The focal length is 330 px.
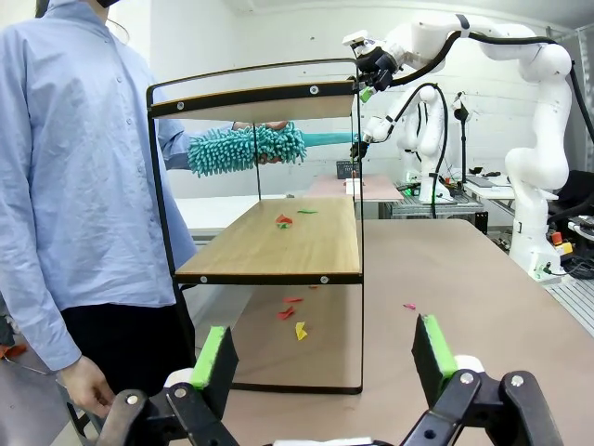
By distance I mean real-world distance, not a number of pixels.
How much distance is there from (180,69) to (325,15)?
1935 millimetres

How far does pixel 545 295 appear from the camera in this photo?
0.528 m

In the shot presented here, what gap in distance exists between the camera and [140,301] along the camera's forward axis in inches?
19.55

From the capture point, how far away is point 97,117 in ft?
1.332

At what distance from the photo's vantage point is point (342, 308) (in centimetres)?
57.2

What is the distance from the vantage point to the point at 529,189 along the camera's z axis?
0.812 m

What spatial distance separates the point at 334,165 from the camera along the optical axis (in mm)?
3495

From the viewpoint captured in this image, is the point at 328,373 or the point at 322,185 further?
the point at 322,185

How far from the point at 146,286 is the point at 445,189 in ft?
6.348

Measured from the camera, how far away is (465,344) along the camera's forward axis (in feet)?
1.424

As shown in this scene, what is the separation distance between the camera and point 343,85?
26.5 cm

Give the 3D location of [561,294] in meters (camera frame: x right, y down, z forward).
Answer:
(0.725, 0.151, 0.739)

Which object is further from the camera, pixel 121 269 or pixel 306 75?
pixel 306 75

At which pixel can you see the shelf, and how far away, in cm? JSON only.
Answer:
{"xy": [260, 251], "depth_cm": 39.4}

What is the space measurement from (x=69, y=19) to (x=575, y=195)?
300.8cm

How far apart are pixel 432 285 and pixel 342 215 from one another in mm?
249

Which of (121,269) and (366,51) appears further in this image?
(366,51)

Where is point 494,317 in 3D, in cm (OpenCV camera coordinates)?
(31.7, 12.8, 48.9)
